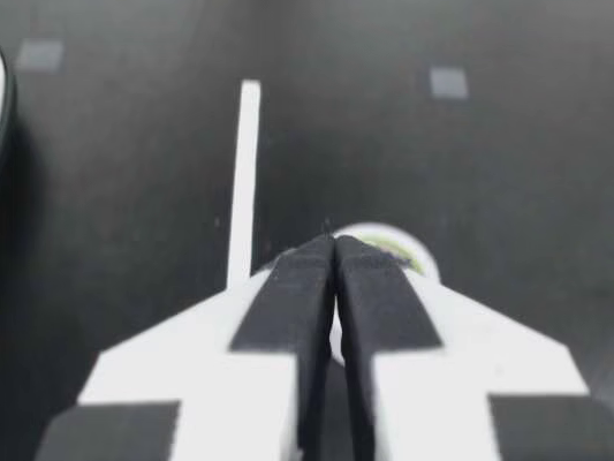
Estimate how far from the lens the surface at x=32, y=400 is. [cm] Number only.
28.2

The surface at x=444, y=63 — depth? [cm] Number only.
39.0

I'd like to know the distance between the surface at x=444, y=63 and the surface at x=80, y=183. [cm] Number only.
19.6

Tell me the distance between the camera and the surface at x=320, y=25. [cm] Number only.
39.8

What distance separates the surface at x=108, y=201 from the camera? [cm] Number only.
33.0

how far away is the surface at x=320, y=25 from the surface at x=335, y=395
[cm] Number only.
20.7

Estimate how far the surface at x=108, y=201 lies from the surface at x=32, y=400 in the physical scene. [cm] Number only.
9.2

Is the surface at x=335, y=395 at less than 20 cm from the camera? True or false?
False

